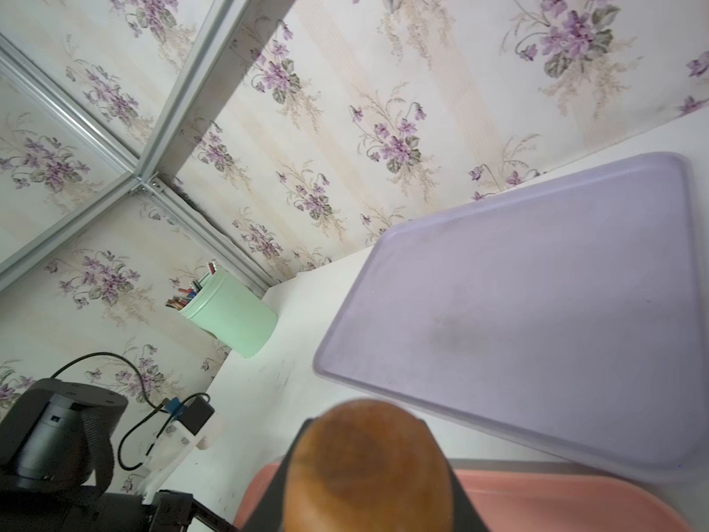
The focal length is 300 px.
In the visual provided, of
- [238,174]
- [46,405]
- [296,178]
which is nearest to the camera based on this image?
[46,405]

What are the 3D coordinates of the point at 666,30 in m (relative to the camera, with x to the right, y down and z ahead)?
(0.307, -0.216, 0.287)

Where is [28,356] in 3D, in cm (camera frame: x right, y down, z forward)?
(-56.6, 14.6, 52.6)

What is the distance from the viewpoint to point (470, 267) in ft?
1.153

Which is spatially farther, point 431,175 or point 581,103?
point 431,175

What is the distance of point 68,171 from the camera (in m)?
0.617

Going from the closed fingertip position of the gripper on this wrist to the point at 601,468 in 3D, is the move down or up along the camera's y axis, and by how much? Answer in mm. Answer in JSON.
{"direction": "down", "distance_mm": 61}

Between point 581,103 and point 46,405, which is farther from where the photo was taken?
point 581,103

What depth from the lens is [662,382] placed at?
0.591ft

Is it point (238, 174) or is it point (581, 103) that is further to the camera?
point (238, 174)

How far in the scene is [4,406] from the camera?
0.496 metres

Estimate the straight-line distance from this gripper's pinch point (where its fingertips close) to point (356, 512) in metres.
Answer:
0.040

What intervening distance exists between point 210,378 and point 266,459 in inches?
16.13

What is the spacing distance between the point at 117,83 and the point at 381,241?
1.894 ft

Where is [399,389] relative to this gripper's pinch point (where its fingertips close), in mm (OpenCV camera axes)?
(45, 68, 212)

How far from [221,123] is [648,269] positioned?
0.638 meters

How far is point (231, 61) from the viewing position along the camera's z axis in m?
0.477

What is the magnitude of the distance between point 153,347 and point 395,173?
610 mm

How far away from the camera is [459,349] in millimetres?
290

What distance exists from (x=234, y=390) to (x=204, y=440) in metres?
0.260

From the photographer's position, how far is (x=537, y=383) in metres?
0.226

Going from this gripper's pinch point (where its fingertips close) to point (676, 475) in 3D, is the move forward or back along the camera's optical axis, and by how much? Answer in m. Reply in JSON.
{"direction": "forward", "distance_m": 0.059}

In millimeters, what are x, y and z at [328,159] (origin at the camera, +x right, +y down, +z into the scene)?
(-46, -176, 528)

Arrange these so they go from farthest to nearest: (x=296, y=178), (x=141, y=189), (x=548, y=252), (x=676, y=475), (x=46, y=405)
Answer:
1. (x=141, y=189)
2. (x=296, y=178)
3. (x=548, y=252)
4. (x=46, y=405)
5. (x=676, y=475)

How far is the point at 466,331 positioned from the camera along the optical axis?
0.975 ft

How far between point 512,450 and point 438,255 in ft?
0.780

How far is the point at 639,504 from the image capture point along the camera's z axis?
153mm
